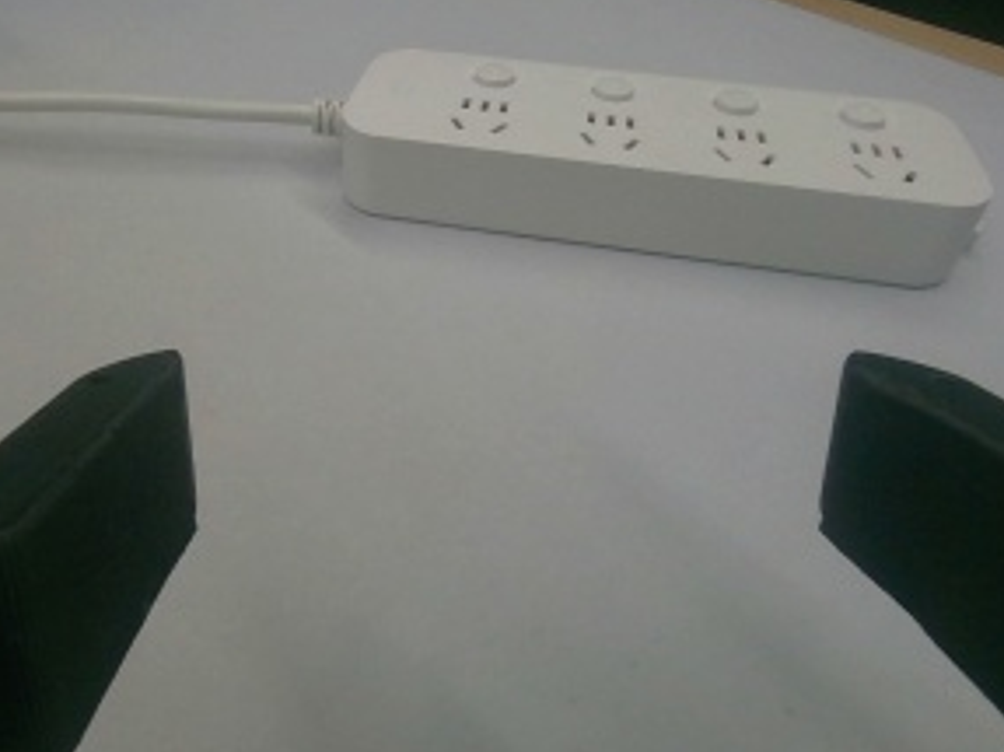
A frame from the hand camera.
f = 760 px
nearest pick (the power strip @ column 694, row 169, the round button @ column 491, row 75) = power strip
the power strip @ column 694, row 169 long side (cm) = 19.2
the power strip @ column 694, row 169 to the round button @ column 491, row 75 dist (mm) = 80
